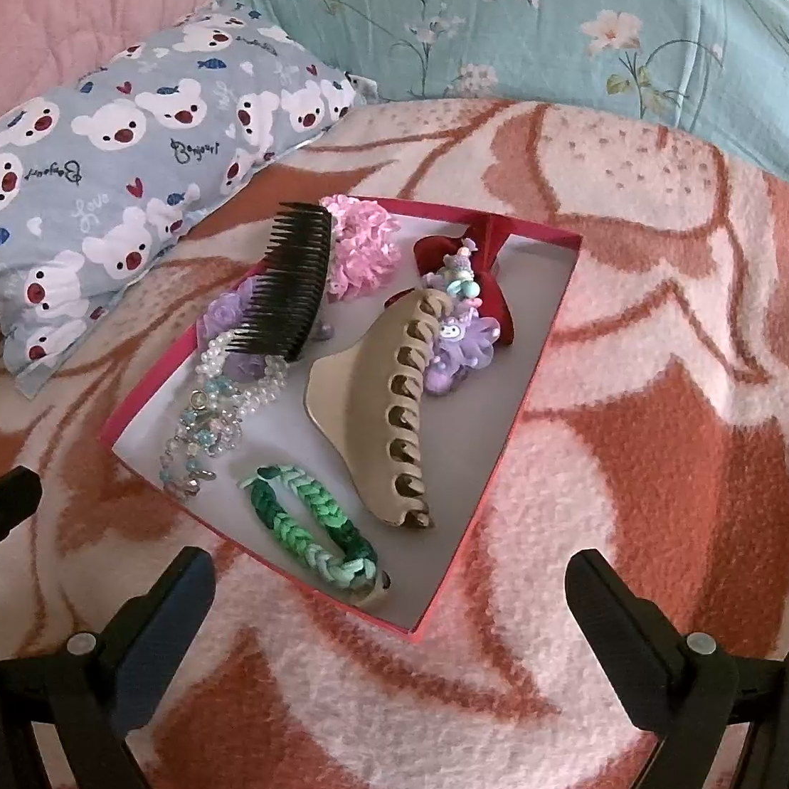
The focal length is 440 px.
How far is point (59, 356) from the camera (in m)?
0.32
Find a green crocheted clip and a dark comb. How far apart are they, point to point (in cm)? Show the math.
Green crocheted clip: at (351, 573), depth: about 17.1 cm
Dark comb: at (284, 303), depth: about 25.3 cm
Offset across the image: about 14.2 cm
Depth offset = 25.3 - 17.1 = 8.2 cm
Total distance = sqrt(offset across the image^2 + depth offset^2) = sqrt(14.2^2 + 8.2^2) = 16.4 cm
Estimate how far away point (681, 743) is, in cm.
4.3
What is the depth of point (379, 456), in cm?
18.9
